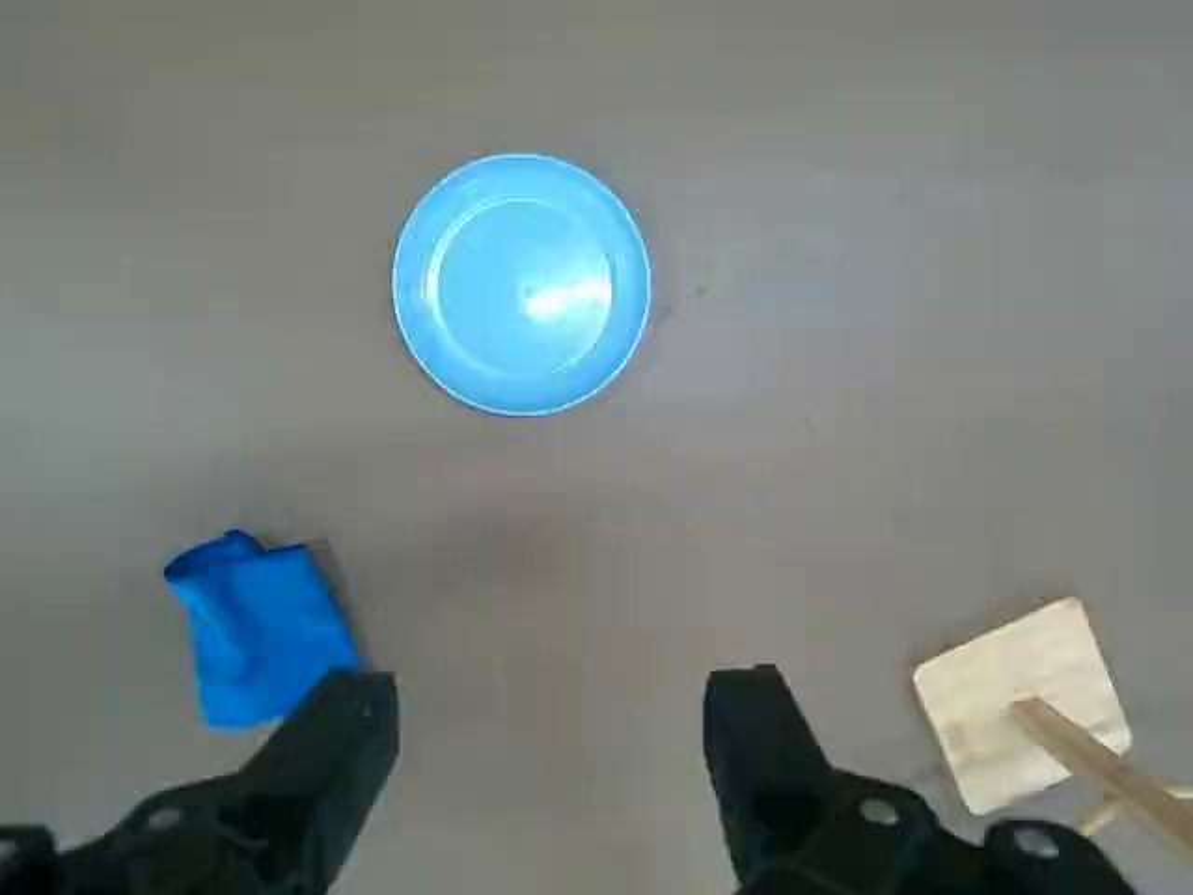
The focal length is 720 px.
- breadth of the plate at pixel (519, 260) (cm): 19.6
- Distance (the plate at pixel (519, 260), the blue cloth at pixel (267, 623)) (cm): 35.8
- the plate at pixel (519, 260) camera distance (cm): 56.5
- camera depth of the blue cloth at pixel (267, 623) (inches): 23.0
